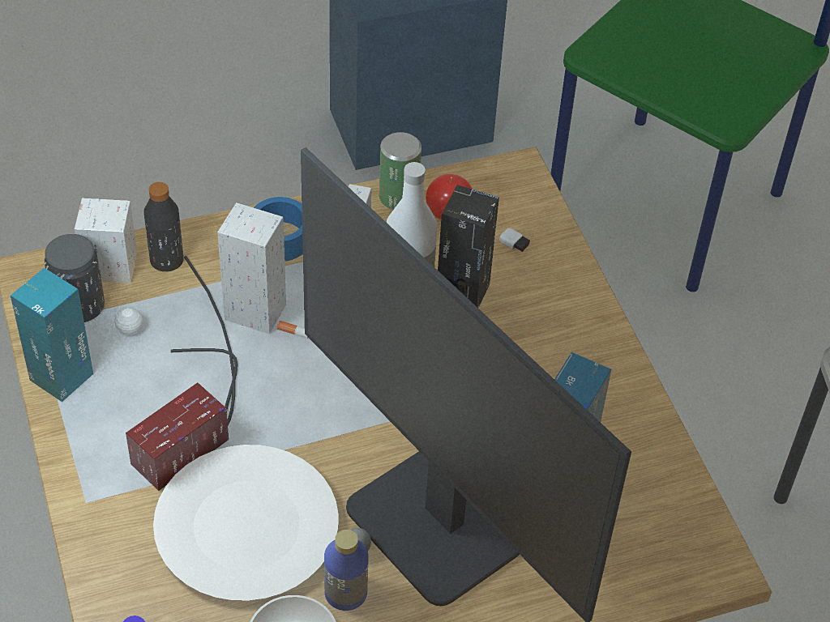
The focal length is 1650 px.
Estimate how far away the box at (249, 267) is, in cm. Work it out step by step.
True size: about 9.8 cm
Endpoints: (220, 269), (285, 266)
Size in the image = sqrt((285 - 220)^2 + (269 - 266)^2) = 65 px
Distance from the camera = focal length * true size / size in the image = 1650 * 9.8 / 65 = 248.8 cm
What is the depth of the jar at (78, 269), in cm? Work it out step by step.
True size: about 13.1 cm
Endpoints: (56, 238), (104, 304)
Size in the image = sqrt((104 - 56)^2 + (304 - 238)^2) = 82 px
Distance from the camera = focal length * true size / size in the image = 1650 * 13.1 / 82 = 263.6 cm
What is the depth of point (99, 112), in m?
3.979
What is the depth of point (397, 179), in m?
2.669
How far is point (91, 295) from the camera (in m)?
2.510
